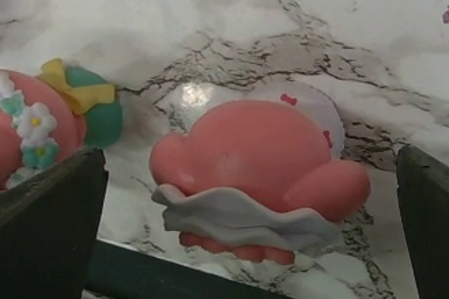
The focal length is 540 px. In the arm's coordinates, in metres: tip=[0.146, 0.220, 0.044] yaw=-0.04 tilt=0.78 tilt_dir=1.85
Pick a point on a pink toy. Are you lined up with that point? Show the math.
Pink toy: pixel (256, 185)
Where the gripper would land if lowered straight down: (248, 163)
Gap right in the image ≈ 0.009 m
Gap up in the image ≈ 0.001 m
Image right, in the arm's axes = (cos(yaw), sin(yaw)) = (cos(-0.04), sin(-0.04)) = (0.999, -0.040)
Image up, in the arm's axes = (-sin(yaw), cos(yaw)) = (0.040, 0.999)
Move = gap right × image right + gap up × image up = 0.009 × (0.999, -0.040) + 0.001 × (0.040, 0.999) = (0.009, 0.001) m
New position = tip + move = (0.146, 0.220) + (0.009, 0.001) = (0.155, 0.221) m
Length of the move = √(0.009² + 0.001²) = 0.009 m
Lined up (within 0.02 m)? 0.009 < 0.02, so yes
